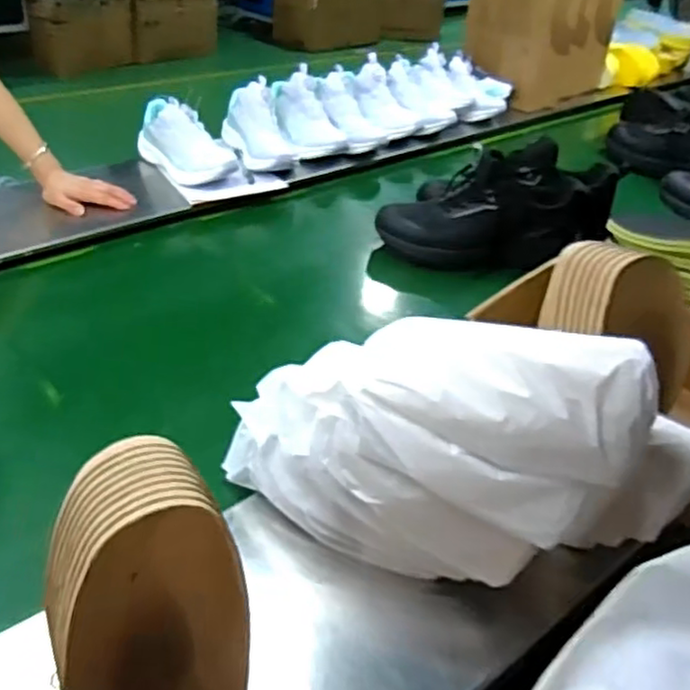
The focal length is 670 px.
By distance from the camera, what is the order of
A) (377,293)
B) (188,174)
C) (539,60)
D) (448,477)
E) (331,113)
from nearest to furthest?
(448,477) → (377,293) → (188,174) → (331,113) → (539,60)

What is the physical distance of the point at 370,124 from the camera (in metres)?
1.315

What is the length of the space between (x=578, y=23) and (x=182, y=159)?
1.010 m

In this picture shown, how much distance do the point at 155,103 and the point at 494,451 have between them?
3.089 feet

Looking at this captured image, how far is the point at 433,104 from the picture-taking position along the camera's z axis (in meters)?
1.411

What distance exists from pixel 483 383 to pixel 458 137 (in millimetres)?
1110

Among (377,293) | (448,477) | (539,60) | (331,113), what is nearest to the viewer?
(448,477)

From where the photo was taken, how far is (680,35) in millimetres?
1955

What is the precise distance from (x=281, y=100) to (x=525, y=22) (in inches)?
24.21

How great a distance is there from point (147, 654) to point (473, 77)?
143.0 cm

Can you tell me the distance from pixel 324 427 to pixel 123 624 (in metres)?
0.221

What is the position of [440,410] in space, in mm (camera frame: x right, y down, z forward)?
(69, 47, 528)

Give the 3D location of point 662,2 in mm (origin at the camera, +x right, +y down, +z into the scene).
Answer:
(1002, -1103, 2223)

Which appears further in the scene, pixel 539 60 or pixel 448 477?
pixel 539 60

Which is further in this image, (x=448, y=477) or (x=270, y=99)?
(x=270, y=99)

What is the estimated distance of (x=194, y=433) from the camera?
0.735 m

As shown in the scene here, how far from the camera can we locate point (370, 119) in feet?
4.350

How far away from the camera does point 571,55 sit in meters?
1.634

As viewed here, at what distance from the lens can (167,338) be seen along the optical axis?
86.1 cm

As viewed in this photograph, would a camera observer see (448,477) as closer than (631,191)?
Yes

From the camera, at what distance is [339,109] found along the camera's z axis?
130.1 centimetres

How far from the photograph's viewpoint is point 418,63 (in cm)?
147.3

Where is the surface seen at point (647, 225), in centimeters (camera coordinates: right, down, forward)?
(41.1, -17.0, 98.8)
